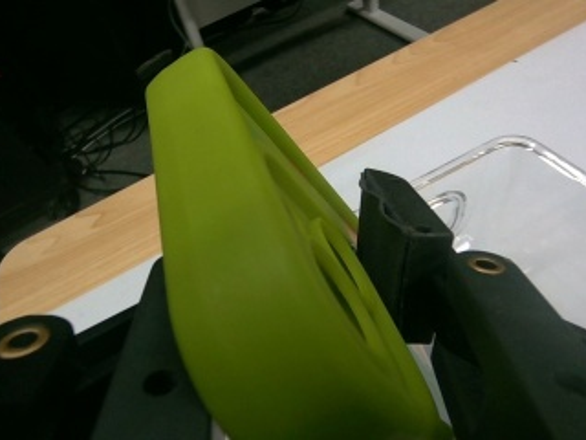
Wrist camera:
Query: Depth-wise, pixel (32, 380) or pixel (11, 145): which comes first?
A: pixel (11, 145)
B: pixel (32, 380)
Result: B
Query: pixel (469, 66) vs pixel (480, 274), which is further away
A: pixel (480, 274)
B: pixel (469, 66)
Result: B
Query: Estimate how far from the lens pixel (149, 68) is.
A: 1.792 m
B: 0.555 m
C: 0.998 m
Result: A
Query: Say whether pixel (28, 116) is located less than 2 m from the camera that shot this.
A: Yes
B: No
Result: A
Query: Pixel (21, 85): more than 3 m from the lens or not?
A: Yes
B: No
Result: B
Query: Quick check: how far is pixel (28, 116) from pixel (149, 68)?
A: 1.539 m
B: 2.520 m
C: 0.574 m
D: 0.939 m
Result: C
